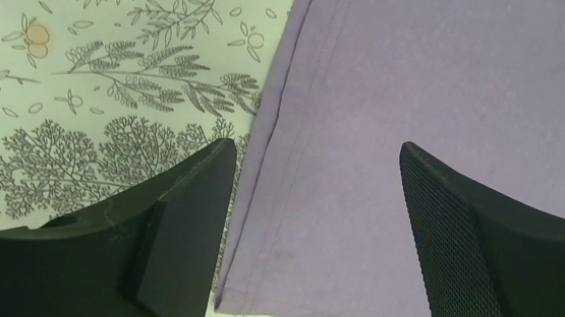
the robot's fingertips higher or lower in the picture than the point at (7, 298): higher
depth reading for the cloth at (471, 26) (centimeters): 22.8
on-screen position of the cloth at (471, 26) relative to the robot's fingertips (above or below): above
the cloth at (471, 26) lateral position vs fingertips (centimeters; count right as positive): +8.9
